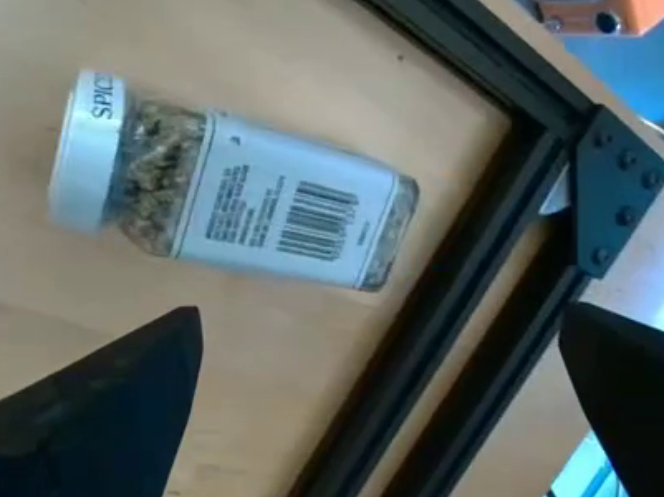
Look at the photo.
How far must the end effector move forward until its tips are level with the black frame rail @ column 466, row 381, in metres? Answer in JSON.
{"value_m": 0.13}
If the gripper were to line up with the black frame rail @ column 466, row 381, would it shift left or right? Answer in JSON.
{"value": "right"}
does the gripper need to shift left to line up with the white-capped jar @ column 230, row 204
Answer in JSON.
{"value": true}
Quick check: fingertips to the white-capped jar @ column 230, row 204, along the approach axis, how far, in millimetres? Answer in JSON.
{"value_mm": 51}
